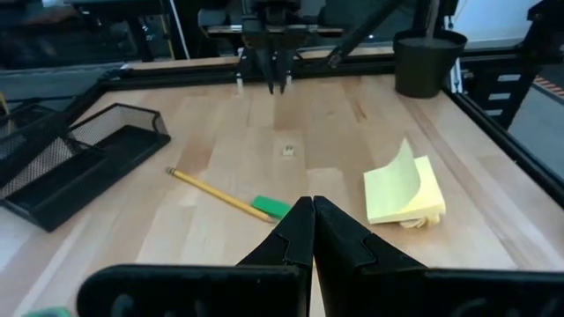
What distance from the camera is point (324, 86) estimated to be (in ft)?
1.931

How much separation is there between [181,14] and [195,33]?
0.204 feet

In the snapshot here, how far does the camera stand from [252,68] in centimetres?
63.0

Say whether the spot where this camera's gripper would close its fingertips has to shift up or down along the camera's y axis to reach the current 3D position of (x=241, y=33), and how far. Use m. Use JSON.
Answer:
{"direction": "up", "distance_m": 0.176}

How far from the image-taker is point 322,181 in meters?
0.371

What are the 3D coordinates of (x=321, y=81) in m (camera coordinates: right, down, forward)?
(0.079, -0.172, 0.613)

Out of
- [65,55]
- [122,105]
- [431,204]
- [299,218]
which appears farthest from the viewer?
[65,55]

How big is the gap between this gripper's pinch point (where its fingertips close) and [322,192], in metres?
0.251

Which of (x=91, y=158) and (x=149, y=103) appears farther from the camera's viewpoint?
(x=149, y=103)

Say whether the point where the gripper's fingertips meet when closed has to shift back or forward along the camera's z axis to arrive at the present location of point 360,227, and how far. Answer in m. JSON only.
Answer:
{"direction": "back", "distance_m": 0.031}

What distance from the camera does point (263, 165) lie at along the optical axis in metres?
0.405

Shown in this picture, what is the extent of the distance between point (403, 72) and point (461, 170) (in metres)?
0.224

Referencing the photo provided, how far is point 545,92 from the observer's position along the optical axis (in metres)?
2.049

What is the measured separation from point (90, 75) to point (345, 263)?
3.647 meters

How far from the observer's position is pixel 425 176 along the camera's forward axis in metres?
0.299

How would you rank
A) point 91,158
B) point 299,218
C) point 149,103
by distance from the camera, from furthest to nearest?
point 149,103 > point 91,158 > point 299,218

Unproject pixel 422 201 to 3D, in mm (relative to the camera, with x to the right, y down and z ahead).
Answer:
(138, 40, 285)

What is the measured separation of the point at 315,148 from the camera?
1.404 feet

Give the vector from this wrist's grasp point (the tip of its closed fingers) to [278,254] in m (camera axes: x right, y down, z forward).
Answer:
(-0.011, 0.001, -0.047)

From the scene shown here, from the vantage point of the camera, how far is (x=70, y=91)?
2.686 m

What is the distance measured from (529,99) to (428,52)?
2.150 metres

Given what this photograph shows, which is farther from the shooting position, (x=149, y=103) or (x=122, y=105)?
(x=149, y=103)

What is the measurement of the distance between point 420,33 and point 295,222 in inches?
22.65

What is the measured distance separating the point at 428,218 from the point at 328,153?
164 mm

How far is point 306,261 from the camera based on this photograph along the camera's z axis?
60 mm

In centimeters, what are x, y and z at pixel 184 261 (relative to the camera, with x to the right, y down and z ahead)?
(-10.3, 10.4, 29.2)

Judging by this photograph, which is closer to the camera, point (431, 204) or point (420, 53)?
point (431, 204)
